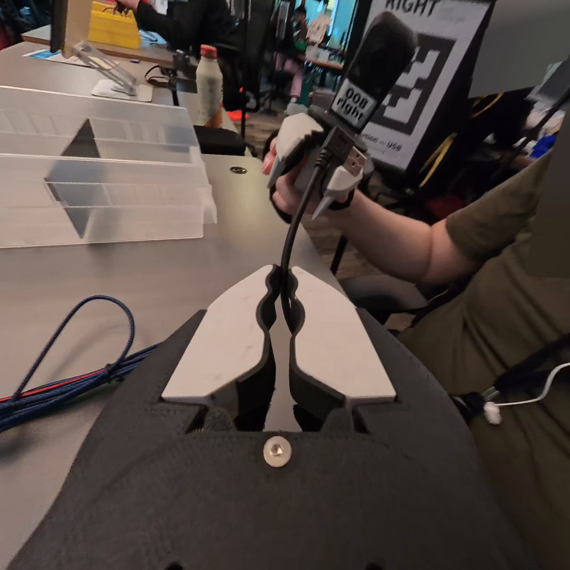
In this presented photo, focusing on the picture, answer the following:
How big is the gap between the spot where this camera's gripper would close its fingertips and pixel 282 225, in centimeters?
25.1

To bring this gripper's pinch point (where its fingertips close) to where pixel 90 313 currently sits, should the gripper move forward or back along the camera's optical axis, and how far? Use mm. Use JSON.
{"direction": "forward", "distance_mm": 79}

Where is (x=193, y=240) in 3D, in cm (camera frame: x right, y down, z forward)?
(-12.2, -5.9, 32.0)

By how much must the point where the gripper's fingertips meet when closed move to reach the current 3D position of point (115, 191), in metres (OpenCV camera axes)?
(-0.172, -0.086, 0.099)

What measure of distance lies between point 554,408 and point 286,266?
28.8 centimetres

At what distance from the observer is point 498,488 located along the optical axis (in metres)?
0.234

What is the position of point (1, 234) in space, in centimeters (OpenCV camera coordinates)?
(-28.9, -5.1, 24.4)

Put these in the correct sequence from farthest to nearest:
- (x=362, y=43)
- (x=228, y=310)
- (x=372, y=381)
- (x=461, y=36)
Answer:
(x=461, y=36) → (x=362, y=43) → (x=228, y=310) → (x=372, y=381)

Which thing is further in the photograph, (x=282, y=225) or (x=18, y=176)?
(x=282, y=225)

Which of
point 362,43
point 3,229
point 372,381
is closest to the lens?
point 372,381

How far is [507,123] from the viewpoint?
132.6cm

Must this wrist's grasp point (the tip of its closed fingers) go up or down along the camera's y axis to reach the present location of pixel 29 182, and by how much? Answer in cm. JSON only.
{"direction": "up", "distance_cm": 8.3}

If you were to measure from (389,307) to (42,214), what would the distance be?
19.93 inches

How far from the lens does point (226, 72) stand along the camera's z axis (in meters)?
1.659

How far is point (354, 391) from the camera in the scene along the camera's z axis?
0.214 ft

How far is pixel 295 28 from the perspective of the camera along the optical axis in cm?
347.3

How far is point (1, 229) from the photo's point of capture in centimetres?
24.0

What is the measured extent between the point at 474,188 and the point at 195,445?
2.036 metres

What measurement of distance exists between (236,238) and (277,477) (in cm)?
31.7

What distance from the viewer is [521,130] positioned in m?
1.350

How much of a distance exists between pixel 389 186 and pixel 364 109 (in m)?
1.852

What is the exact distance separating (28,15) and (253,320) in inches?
248.45

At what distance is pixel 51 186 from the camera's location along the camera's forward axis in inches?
8.78

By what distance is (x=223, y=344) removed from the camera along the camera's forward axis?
79mm

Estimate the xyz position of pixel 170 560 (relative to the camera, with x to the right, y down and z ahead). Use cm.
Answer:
(-1.8, 4.3, 3.8)

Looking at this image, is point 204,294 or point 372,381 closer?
point 372,381

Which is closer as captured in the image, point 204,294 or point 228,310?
point 228,310
